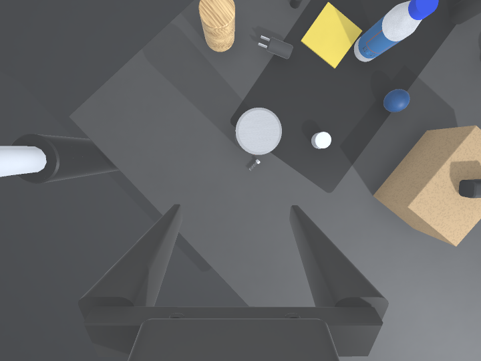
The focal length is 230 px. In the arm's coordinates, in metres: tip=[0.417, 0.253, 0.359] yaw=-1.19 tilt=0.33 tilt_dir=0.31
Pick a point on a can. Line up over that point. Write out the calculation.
Can: at (258, 131)
Where the gripper would land: (233, 169)
Offset right in the picture: about 0.034 m
Offset up in the picture: about 0.064 m
Picture right, in the arm's axes = (cos(yaw), sin(yaw)) = (cos(-1.19), sin(-1.19)) = (0.372, -0.928)
Picture up, in the arm's axes = (-sin(yaw), cos(yaw)) = (0.928, 0.372)
Move = offset right * picture right + offset up * picture up = 0.034 * (0.372, -0.928) + 0.064 * (0.928, 0.372) = (0.072, -0.008) m
Goal = tip + move = (0.417, 0.253) + (0.072, -0.008) = (0.489, 0.245) m
Distance to move = sqrt(0.072^2 + (-0.008)^2) = 0.072 m
Lined up before the move (within 0.02 m)? 0.072 >= 0.02, so no
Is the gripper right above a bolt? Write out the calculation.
Bolt: at (254, 164)
Where the gripper would land: (233, 169)
Offset right in the picture: about 0.042 m
Offset up in the picture: about 0.011 m
Picture right, in the arm's axes = (cos(yaw), sin(yaw)) = (cos(-1.19), sin(-1.19)) = (0.372, -0.928)
Picture up, in the arm's axes = (-sin(yaw), cos(yaw)) = (0.928, 0.372)
Move = offset right * picture right + offset up * picture up = 0.042 * (0.372, -0.928) + 0.011 * (0.928, 0.372) = (0.026, -0.035) m
Goal = tip + move = (0.417, 0.253) + (0.026, -0.035) = (0.443, 0.218) m
Distance to move = sqrt(0.026^2 + (-0.035)^2) = 0.044 m
Lined up (within 0.02 m)? 0.044 >= 0.02, so no
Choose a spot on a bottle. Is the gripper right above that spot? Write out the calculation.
Bottle: at (393, 28)
Where the gripper would land: (233, 169)
Offset right in the picture: about 0.231 m
Offset up in the picture: about 0.216 m
Picture right, in the arm's axes = (cos(yaw), sin(yaw)) = (cos(-1.19), sin(-1.19)) = (0.372, -0.928)
Picture up, in the arm's axes = (-sin(yaw), cos(yaw)) = (0.928, 0.372)
Move = offset right * picture right + offset up * picture up = 0.231 * (0.372, -0.928) + 0.216 * (0.928, 0.372) = (0.286, -0.134) m
Goal = tip + move = (0.417, 0.253) + (0.286, -0.134) = (0.703, 0.119) m
Distance to move = sqrt(0.286^2 + (-0.134)^2) = 0.316 m
Lined up (within 0.02 m)? 0.316 >= 0.02, so no
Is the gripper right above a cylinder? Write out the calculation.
Cylinder: at (321, 140)
Where the gripper would land: (233, 169)
Offset right in the picture: about 0.164 m
Offset up in the picture: about 0.058 m
Picture right, in the arm's axes = (cos(yaw), sin(yaw)) = (cos(-1.19), sin(-1.19)) = (0.372, -0.928)
Picture up, in the arm's axes = (-sin(yaw), cos(yaw)) = (0.928, 0.372)
Move = offset right * picture right + offset up * picture up = 0.164 * (0.372, -0.928) + 0.058 * (0.928, 0.372) = (0.115, -0.131) m
Goal = tip + move = (0.417, 0.253) + (0.115, -0.131) = (0.532, 0.122) m
Distance to move = sqrt(0.115^2 + (-0.131)^2) = 0.174 m
Lined up (within 0.02 m)? 0.174 >= 0.02, so no
